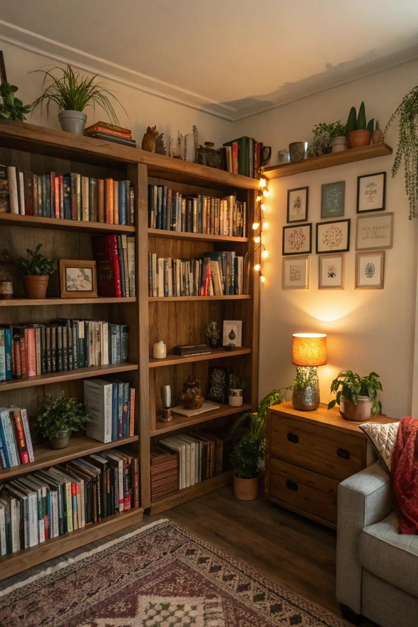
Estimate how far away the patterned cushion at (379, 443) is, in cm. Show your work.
Endpoints: (388, 422), (389, 473)
Real size ≈ 24.0 cm
Size in pixels = √((389 − 388)² + (473 − 422)²) = 51 px
Focal length ≈ 450 px
Distance from the camera = focal length × real size / size in pixels = 450 × 24.0 / 51 = 211.8 cm
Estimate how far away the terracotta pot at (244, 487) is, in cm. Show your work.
Endpoints: (233, 488), (259, 488)
Real size ≈ 17.0 cm
Size in pixels = 259 − 233 = 26 px
Distance from the camera = focal length × real size / size in pixels = 450 × 17.0 / 26 = 294.2 cm
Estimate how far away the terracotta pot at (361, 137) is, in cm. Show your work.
Endpoints: (347, 139), (371, 139)
Real size ≈ 13.5 cm
Size in pixels = 371 − 347 = 24 px
Distance from the camera = focal length × real size / size in pixels = 450 × 13.5 / 24 = 253.1 cm
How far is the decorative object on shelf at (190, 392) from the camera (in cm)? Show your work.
Endpoints: (191, 375), (191, 410)
Real size ≈ 23.3 cm
Size in pixels = 410 − 375 = 35 px
Distance from the camera = focal length × real size / size in pixels = 450 × 23.3 / 35 = 299.6 cm
